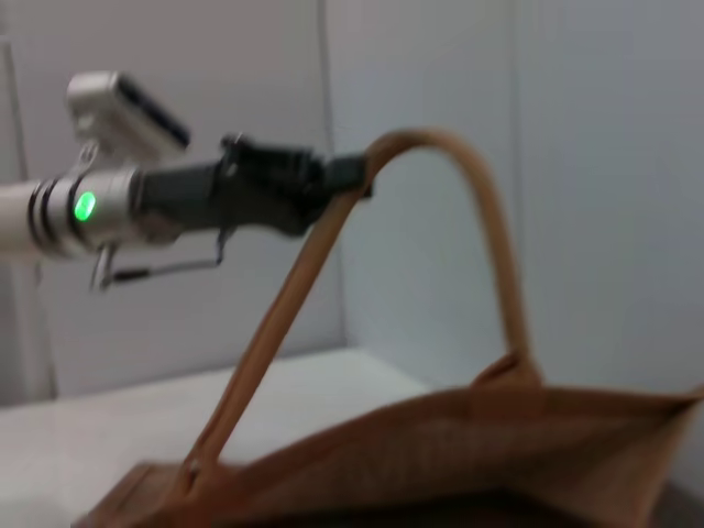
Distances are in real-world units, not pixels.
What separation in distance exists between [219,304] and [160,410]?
0.614 feet

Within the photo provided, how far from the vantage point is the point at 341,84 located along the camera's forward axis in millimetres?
893

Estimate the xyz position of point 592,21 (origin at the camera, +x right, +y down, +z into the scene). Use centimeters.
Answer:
(17.7, -18.5, 51.0)

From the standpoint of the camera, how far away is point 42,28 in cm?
78.3

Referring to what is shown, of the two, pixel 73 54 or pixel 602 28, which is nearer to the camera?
pixel 602 28

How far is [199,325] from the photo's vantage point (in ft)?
2.892

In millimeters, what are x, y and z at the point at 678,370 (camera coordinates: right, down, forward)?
(231, 76, 487)

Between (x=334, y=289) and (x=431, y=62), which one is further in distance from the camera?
(x=334, y=289)

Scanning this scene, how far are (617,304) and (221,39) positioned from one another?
608 millimetres

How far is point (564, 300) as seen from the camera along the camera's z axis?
0.578 m

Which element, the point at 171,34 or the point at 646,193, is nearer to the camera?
the point at 646,193

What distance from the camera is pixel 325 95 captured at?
3.081ft

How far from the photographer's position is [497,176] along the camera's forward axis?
63.4 centimetres

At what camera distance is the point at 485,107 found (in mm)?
634

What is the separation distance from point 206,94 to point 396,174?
27.9 cm

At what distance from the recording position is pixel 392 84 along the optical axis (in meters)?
0.778

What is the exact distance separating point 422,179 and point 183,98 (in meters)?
0.339
